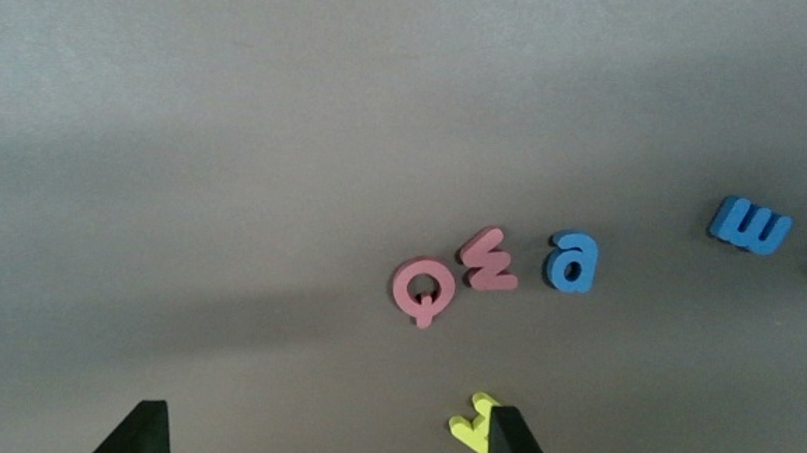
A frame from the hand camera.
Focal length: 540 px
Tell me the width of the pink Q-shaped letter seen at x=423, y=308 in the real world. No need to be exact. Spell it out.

three centimetres

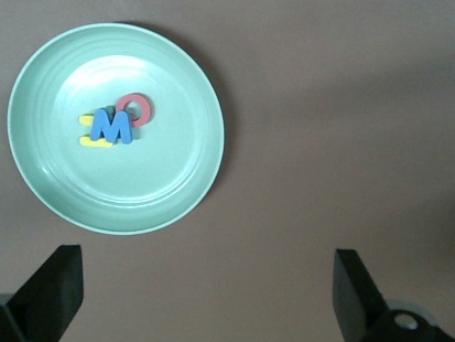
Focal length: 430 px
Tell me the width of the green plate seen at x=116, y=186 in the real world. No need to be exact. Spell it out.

twenty centimetres

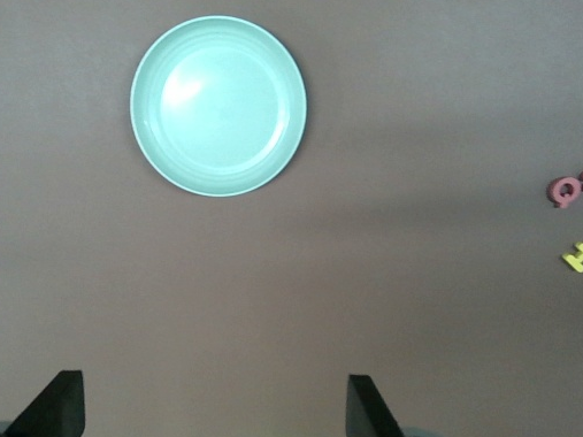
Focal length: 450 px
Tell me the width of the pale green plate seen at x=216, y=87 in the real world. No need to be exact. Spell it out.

twenty centimetres

